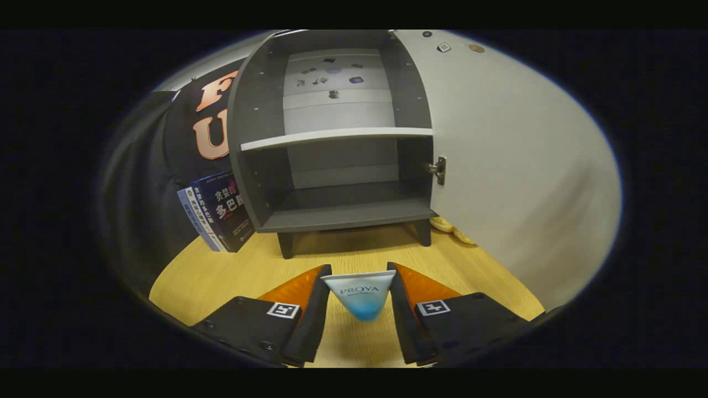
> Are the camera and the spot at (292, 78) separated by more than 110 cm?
No
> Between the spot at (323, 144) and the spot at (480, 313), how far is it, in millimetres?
Approximately 591 mm
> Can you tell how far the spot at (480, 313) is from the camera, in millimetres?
Approximately 56 mm
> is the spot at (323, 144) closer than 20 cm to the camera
No
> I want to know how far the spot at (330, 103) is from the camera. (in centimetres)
Approximately 49.1 cm
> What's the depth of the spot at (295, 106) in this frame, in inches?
Approximately 18.9 in
